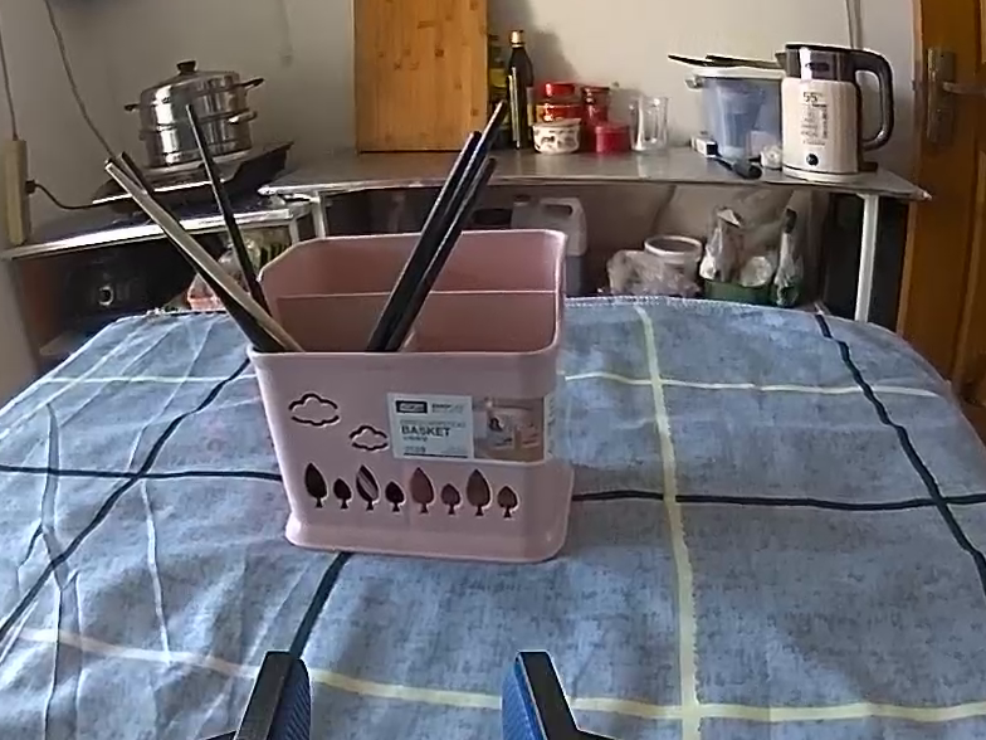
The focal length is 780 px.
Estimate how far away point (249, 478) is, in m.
0.471
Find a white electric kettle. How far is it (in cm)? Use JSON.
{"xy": [828, 140], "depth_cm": 106.0}
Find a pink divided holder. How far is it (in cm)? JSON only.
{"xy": [429, 447], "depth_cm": 36.4}
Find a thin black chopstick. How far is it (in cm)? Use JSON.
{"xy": [240, 248], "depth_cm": 36.9}
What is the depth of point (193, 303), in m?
1.498
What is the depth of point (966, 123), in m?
1.027
